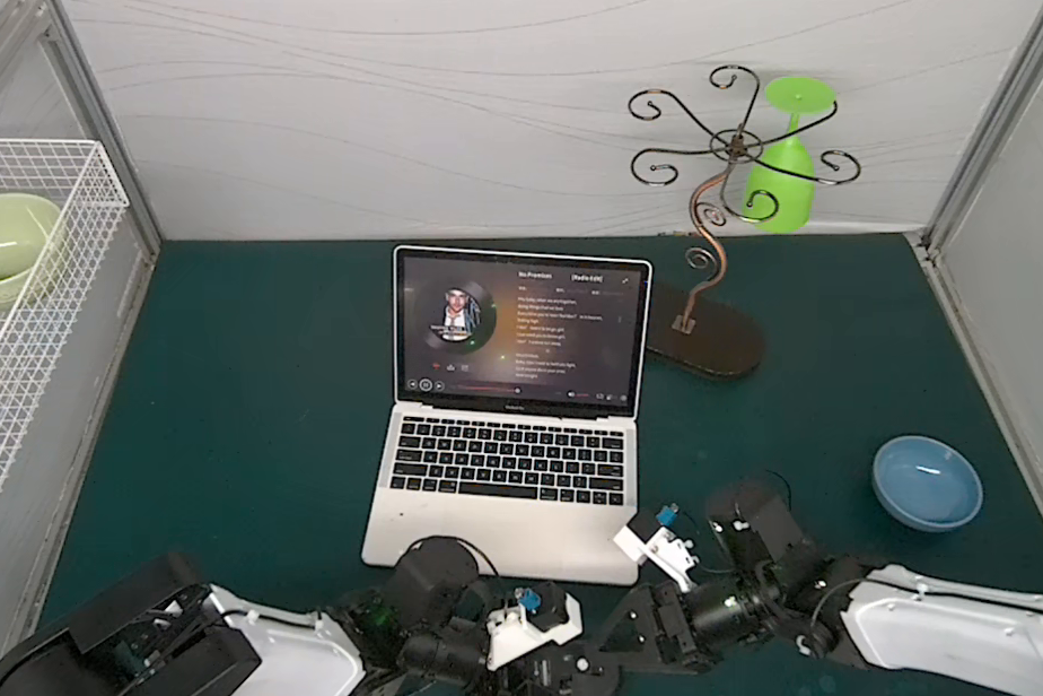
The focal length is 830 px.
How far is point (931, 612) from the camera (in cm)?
57.4
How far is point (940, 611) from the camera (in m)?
0.57
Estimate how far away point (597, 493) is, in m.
0.96
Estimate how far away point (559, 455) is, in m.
1.00
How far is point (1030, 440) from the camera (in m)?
1.08
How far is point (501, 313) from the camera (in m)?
0.99
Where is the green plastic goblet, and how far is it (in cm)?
(782, 176), 86.2 cm
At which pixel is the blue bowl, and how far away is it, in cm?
(927, 483), 97.5 cm
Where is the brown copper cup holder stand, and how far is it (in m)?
(692, 327), 1.116 m
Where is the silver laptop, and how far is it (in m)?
(518, 407), 1.034 m
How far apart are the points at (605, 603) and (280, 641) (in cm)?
30.4
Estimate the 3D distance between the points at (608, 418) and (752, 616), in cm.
34.7
